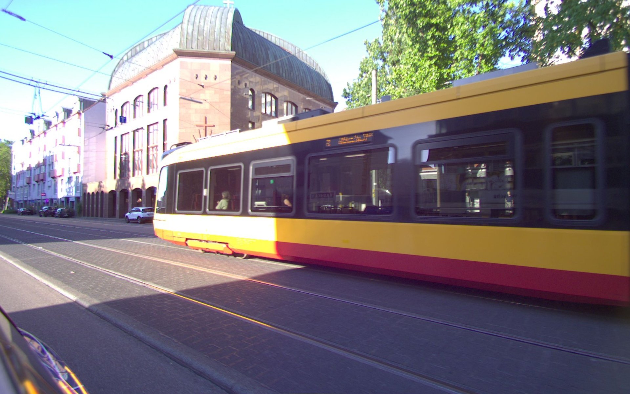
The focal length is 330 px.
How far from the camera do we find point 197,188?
999 cm

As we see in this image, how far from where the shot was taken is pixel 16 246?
11492 millimetres

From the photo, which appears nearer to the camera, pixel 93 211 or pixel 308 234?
pixel 308 234

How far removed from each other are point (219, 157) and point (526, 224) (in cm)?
709

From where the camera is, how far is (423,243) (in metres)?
5.18

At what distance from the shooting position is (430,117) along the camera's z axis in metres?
5.19

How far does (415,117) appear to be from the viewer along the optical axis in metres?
5.35

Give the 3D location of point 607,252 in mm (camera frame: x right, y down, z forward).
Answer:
(3470, 639, 3822)

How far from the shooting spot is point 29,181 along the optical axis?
72.1m

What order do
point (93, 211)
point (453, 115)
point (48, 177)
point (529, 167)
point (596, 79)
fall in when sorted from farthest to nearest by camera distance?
point (48, 177) → point (93, 211) → point (529, 167) → point (453, 115) → point (596, 79)

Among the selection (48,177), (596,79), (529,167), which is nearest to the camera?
(596,79)

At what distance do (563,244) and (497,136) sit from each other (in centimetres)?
161

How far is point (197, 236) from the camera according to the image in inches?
367

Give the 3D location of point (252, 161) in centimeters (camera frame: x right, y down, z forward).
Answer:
(-138, -81, 791)

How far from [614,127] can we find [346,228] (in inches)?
154

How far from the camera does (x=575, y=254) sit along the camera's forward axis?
158 inches

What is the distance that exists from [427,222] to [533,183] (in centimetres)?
295

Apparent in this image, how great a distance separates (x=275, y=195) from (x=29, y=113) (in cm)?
1416

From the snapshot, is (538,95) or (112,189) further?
(112,189)

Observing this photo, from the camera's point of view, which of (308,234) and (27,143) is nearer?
(308,234)

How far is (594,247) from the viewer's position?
3.89m

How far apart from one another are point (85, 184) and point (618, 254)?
60.5 meters

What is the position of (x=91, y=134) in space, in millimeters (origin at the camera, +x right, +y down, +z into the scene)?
(-34338, -9372, 51344)
